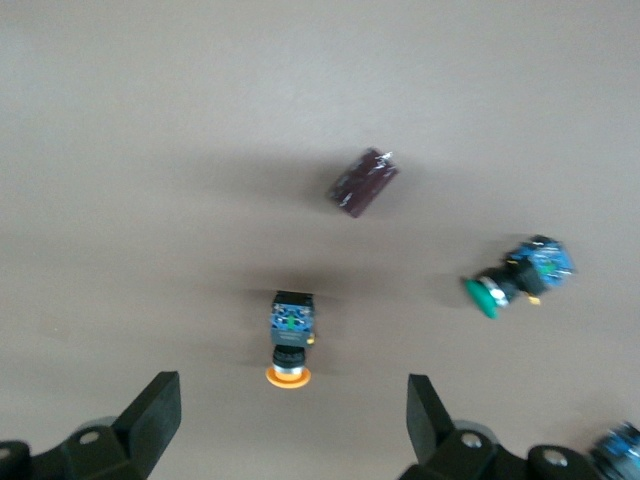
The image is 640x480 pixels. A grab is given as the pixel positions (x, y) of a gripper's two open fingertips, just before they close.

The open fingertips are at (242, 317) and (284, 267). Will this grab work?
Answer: No

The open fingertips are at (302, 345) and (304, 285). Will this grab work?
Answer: Yes

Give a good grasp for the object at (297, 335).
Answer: [[262, 314], [325, 316]]

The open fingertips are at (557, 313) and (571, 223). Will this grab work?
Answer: No

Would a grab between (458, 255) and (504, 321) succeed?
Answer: Yes

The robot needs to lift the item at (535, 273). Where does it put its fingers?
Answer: [[497, 248], [529, 304]]

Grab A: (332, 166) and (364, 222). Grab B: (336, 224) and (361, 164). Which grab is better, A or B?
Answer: A

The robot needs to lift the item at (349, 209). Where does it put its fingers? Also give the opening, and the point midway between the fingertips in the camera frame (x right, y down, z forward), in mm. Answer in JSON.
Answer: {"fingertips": [[337, 159], [386, 202]], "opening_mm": 53, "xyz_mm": [32, -49, 314]}

